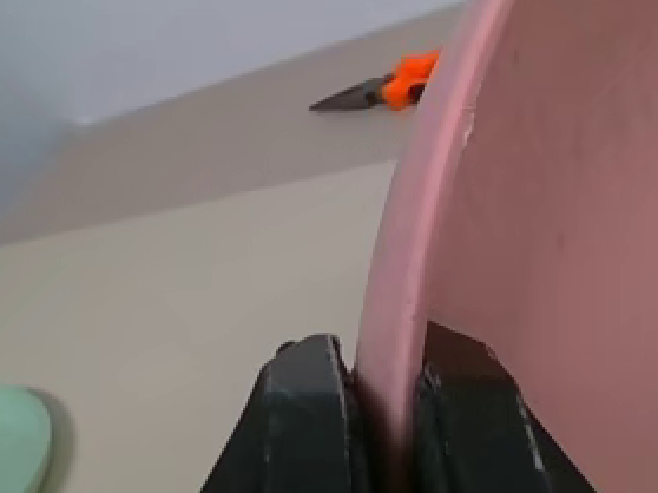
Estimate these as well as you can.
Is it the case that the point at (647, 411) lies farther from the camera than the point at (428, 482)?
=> Yes
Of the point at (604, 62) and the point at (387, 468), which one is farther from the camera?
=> The point at (604, 62)
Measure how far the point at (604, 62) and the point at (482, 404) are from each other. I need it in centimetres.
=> 7 cm
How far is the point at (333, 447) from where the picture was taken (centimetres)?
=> 7 cm
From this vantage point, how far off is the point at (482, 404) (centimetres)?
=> 8 cm
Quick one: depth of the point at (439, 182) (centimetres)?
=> 8 cm
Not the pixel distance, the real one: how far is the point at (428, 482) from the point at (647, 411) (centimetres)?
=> 8 cm
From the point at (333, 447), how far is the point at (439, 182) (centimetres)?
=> 3 cm
